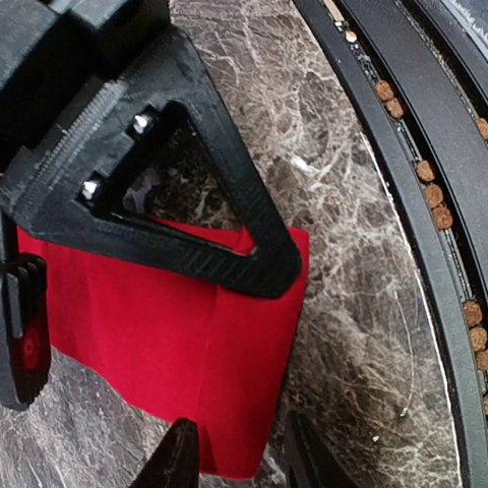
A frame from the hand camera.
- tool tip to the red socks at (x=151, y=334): 2.3 inches
